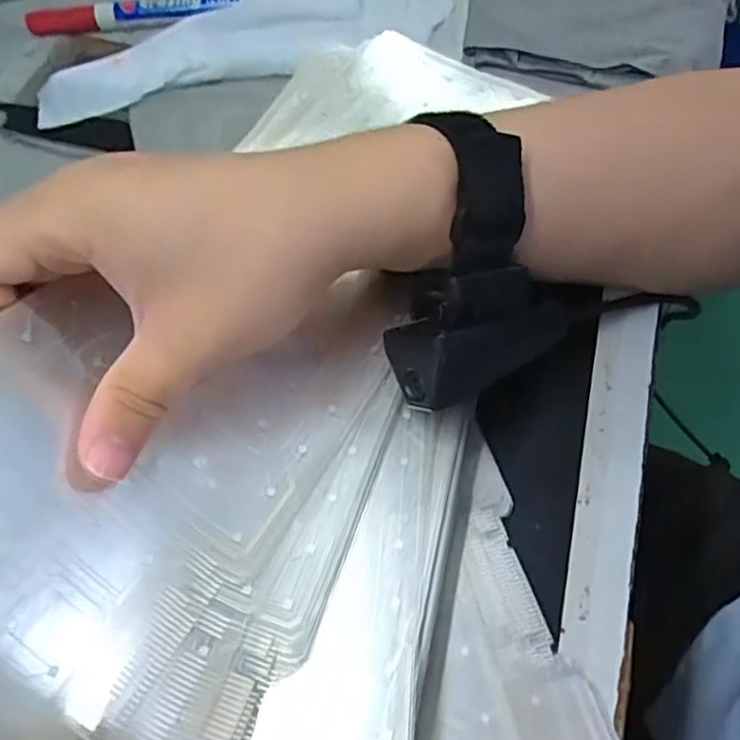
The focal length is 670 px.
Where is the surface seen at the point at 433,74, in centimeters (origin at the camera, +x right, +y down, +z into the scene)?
(3.5, -16.1, 35.8)

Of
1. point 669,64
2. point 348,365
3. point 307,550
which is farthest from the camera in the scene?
point 669,64

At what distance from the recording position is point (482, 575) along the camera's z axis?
0.839 feet

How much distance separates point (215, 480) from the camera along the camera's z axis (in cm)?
23.7

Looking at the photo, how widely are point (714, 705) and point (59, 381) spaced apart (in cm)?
39.8

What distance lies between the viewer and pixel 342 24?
1.403 ft

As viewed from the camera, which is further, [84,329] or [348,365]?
[348,365]

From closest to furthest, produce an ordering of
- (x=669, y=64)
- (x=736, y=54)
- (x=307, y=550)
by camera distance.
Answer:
(x=307, y=550), (x=669, y=64), (x=736, y=54)

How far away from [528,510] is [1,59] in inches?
16.52

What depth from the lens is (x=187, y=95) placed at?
1.272 feet

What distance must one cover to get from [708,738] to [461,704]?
0.781 ft

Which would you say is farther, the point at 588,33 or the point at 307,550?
the point at 588,33

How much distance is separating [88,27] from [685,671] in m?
0.56

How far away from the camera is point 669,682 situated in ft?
1.43

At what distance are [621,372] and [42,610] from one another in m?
0.24

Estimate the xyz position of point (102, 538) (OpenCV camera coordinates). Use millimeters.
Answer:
(-80, 50, 212)

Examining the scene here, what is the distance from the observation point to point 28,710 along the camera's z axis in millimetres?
184

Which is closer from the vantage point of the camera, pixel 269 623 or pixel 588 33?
pixel 269 623

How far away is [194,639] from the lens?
8.42 inches

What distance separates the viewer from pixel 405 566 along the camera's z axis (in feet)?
0.76

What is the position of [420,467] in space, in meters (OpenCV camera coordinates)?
(0.019, 0.035, 0.249)

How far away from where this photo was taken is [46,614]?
196mm

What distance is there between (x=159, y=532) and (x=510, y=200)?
16.0 centimetres
